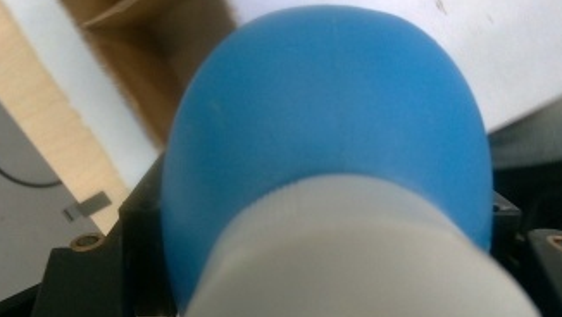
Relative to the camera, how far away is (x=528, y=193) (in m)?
0.54

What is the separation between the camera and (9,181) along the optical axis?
3.911 feet

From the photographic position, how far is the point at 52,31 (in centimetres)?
40.3

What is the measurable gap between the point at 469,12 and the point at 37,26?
47.4 cm

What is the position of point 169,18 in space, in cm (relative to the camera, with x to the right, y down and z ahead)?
(-11.9, -15.0, 39.5)

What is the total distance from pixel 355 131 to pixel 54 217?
1418 mm

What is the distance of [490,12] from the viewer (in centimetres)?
41.3

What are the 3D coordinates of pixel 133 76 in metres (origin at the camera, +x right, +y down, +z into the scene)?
(-0.116, -0.065, 0.289)

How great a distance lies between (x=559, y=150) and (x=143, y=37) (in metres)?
0.58

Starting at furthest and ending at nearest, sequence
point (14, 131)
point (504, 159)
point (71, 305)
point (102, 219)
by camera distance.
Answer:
point (14, 131)
point (504, 159)
point (102, 219)
point (71, 305)

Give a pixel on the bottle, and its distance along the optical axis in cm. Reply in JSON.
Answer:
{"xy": [328, 114], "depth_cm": 8.1}

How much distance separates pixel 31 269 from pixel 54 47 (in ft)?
3.99

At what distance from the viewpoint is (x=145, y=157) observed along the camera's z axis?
1.482 ft

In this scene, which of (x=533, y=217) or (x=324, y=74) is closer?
(x=324, y=74)

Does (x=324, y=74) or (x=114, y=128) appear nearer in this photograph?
(x=324, y=74)

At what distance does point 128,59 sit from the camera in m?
0.30

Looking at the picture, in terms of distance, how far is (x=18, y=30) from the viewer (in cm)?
40.6

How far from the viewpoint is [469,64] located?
1.409 feet
